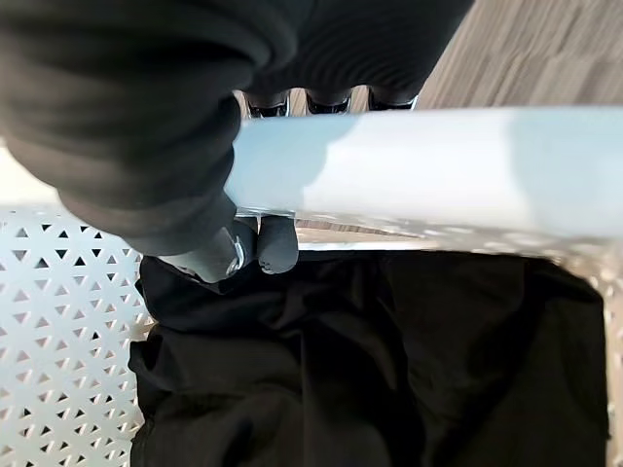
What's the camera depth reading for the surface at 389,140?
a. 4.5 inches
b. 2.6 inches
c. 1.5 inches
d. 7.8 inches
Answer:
b. 2.6 inches
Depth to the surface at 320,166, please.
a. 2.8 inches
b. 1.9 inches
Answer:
a. 2.8 inches
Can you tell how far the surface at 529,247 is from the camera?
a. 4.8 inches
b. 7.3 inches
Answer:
a. 4.8 inches
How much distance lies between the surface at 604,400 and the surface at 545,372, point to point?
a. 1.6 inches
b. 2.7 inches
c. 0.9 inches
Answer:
c. 0.9 inches
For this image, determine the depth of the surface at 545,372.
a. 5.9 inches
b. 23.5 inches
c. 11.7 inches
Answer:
a. 5.9 inches
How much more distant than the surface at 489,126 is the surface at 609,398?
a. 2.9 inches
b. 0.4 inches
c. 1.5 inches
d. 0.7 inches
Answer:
a. 2.9 inches
